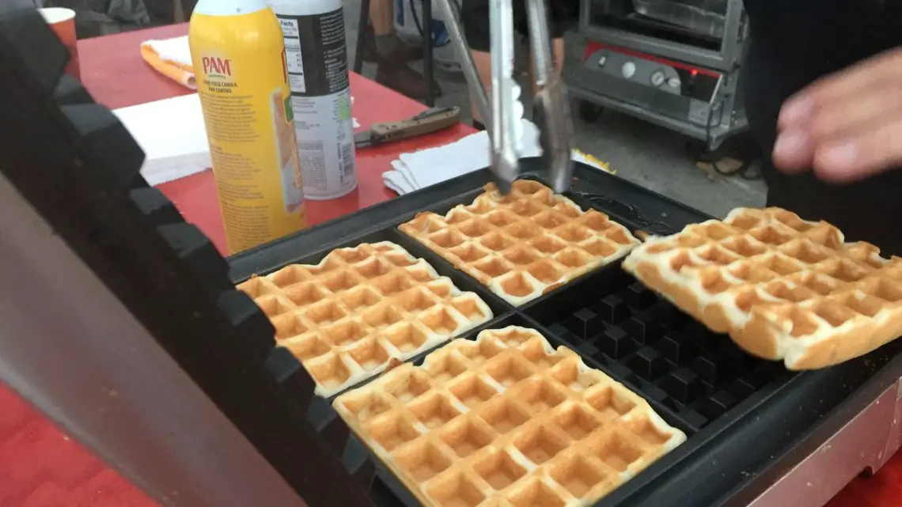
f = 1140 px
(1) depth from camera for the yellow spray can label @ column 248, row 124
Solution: Around 94.0 cm
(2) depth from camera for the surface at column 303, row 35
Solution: Around 99.9 cm
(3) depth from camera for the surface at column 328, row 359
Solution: Around 86.4 cm
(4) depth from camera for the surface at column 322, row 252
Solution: Around 99.2 cm
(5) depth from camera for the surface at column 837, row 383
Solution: Around 82.9 cm
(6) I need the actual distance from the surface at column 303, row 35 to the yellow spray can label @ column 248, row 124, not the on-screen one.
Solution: Around 11.0 cm
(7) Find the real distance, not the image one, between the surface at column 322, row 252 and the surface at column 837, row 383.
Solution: Around 43.5 cm
